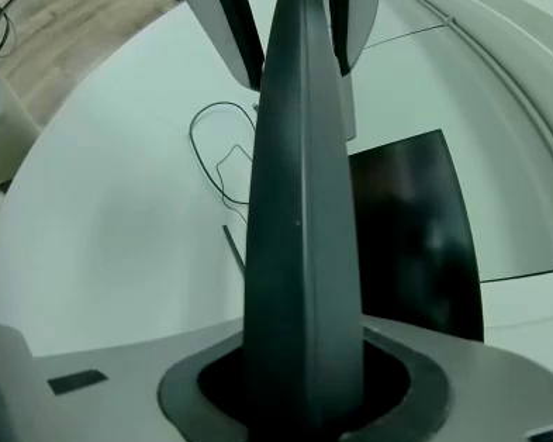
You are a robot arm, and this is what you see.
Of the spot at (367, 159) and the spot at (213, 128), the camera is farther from the spot at (213, 128).
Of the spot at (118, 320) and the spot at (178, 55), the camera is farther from the spot at (178, 55).
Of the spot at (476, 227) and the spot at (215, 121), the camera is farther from the spot at (476, 227).
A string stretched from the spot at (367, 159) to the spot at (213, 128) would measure 35 cm.
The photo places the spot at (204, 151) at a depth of 44 cm.
